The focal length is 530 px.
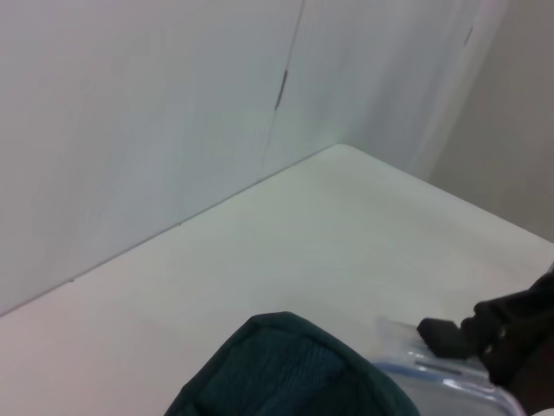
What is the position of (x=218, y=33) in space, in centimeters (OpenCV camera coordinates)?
(-4.5, -15.0, 44.7)

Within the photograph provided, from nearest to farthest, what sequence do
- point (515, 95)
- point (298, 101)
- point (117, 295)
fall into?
1. point (117, 295)
2. point (298, 101)
3. point (515, 95)

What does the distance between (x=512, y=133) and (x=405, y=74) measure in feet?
2.693

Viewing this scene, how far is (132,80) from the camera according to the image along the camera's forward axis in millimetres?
390

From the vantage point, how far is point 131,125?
1.353 ft

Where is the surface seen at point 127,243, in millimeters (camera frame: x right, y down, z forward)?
(-134, 30, 491)

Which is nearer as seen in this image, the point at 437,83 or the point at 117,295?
the point at 117,295

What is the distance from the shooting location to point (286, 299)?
0.502 m

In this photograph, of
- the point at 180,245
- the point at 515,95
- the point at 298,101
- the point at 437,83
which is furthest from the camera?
the point at 515,95

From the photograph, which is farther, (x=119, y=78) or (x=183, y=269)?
(x=183, y=269)

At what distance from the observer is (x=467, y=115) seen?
165.2cm

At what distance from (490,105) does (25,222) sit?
152.5 centimetres

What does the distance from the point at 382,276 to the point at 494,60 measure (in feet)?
4.020

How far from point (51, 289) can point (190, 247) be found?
13.9cm

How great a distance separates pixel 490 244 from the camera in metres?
0.686

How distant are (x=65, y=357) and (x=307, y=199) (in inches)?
14.25

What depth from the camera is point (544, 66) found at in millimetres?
1499

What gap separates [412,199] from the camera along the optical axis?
2.419ft

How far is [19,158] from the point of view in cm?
34.1

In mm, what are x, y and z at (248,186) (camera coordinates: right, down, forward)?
(-28, -29, 647)

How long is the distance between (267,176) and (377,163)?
213 mm

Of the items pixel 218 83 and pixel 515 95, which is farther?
pixel 515 95

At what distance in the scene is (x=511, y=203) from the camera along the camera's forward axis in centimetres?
169.8
